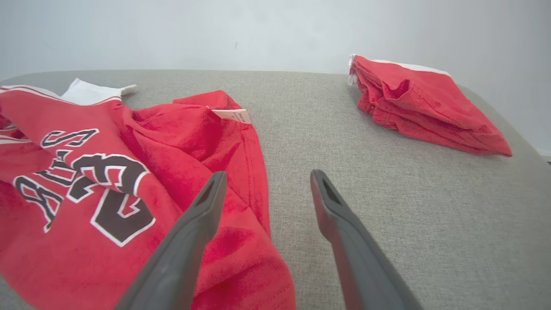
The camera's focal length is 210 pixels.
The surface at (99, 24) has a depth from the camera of 510 mm.
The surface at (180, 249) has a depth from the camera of 66 mm.
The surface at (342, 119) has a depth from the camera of 266 mm.
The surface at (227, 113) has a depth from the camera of 200 mm.
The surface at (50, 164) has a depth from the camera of 192 mm.
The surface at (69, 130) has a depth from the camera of 210 mm.
